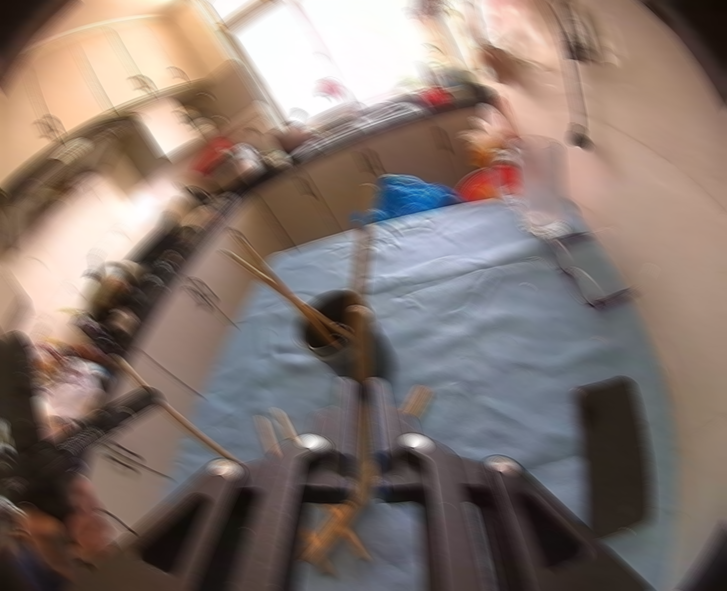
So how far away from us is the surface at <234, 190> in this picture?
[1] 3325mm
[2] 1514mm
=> 2
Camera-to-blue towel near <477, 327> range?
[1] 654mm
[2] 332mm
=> 2
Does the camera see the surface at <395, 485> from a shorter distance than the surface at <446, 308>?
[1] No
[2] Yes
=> 2
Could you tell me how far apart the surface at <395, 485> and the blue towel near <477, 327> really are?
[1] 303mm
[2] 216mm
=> 1
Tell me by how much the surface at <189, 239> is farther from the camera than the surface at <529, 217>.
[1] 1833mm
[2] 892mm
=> 2
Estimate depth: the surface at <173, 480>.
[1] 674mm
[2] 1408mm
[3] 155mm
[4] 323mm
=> 4
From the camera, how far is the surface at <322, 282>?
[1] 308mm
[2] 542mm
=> 2
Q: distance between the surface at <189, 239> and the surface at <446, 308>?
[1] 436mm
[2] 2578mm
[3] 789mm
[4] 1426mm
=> 4
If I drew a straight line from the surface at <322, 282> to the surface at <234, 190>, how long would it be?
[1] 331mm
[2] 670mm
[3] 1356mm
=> 3
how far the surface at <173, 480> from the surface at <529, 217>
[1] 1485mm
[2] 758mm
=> 2
